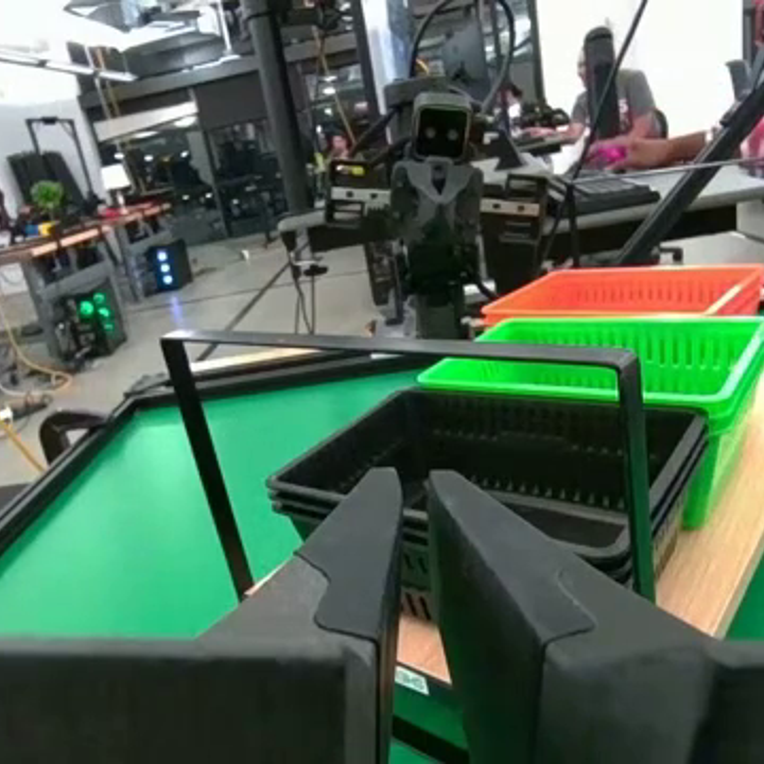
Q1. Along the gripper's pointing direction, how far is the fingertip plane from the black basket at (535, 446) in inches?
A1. 7.3 inches

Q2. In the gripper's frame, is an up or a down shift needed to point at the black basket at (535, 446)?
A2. down

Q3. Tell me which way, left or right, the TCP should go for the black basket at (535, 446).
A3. right

